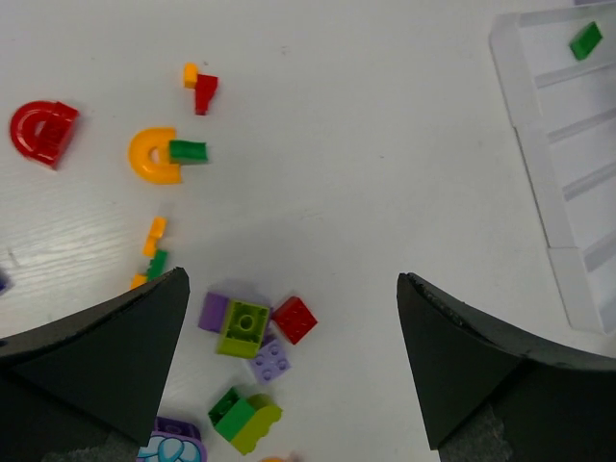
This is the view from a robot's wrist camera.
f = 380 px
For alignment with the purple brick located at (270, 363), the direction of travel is left.
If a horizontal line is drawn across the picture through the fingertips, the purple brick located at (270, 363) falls below it.
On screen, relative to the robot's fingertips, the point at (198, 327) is lower.
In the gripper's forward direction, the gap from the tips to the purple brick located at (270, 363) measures 4.3 cm.
